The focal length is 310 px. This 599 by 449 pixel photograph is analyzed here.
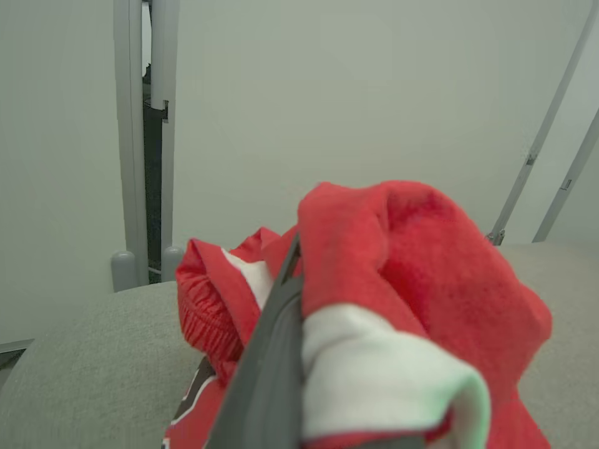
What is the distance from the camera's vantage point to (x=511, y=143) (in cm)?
89.8

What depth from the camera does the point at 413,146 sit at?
2.390 ft

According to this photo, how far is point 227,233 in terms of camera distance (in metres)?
0.626

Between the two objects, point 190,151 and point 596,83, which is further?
point 596,83

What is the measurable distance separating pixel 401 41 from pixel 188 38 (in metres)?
0.397

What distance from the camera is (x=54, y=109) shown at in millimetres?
417

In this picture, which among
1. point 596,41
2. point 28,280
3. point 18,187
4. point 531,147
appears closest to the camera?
point 18,187

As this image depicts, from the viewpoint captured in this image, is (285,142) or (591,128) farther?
(591,128)

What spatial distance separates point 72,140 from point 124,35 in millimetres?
163

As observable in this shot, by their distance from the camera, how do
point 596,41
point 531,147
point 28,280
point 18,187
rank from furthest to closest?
1. point 531,147
2. point 596,41
3. point 28,280
4. point 18,187

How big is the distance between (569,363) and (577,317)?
10.9 cm

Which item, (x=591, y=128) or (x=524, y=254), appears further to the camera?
(x=591, y=128)

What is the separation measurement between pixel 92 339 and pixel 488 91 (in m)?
0.931

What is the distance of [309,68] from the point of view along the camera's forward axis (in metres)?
0.534

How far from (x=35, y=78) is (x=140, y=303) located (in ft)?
1.076

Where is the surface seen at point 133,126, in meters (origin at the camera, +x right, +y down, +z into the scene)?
(-0.252, -0.148, 0.472)

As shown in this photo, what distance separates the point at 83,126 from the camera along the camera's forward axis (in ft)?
1.445

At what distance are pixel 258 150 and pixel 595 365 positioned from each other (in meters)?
0.551

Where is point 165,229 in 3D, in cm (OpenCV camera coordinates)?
(-24.5, 1.0, 57.0)

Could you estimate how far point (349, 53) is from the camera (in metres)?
0.551

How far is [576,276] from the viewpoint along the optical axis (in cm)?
45.6

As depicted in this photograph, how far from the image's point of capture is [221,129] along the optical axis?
52.4 cm

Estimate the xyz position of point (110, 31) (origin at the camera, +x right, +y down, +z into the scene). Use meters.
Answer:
(-0.251, -0.256, 0.406)
